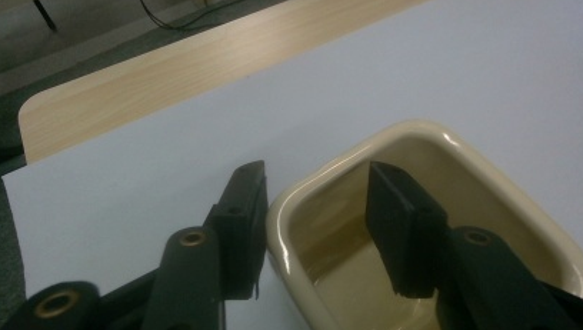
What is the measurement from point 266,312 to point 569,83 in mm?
311

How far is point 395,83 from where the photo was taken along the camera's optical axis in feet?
0.877

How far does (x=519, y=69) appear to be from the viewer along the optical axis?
276 mm

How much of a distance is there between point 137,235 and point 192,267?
0.541 ft

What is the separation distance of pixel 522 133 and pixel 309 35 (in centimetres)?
21.5

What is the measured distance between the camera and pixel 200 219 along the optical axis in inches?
8.17

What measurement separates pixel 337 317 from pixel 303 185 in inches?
4.49

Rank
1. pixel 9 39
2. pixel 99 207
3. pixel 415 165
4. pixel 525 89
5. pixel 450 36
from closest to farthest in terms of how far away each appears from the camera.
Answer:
pixel 415 165 < pixel 99 207 < pixel 525 89 < pixel 450 36 < pixel 9 39

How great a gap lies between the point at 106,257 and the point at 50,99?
18.6 cm

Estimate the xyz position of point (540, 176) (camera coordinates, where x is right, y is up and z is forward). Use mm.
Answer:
(181, -8, 225)

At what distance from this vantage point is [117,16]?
1318mm

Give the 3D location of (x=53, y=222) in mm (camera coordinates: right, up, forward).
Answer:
(-162, -39, 205)

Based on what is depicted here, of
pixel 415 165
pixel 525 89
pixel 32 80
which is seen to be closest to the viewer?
pixel 415 165

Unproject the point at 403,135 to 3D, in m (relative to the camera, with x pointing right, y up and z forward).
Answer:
(0.040, 0.011, 0.112)

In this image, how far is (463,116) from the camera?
25.1 cm

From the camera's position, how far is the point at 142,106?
28.2 centimetres

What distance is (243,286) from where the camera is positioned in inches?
3.02

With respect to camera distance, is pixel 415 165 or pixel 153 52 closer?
pixel 415 165

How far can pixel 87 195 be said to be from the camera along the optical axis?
0.215m

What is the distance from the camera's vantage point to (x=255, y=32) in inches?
12.97

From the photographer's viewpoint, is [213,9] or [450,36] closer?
[450,36]

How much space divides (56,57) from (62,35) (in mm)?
130

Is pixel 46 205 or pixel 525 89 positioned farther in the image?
pixel 525 89
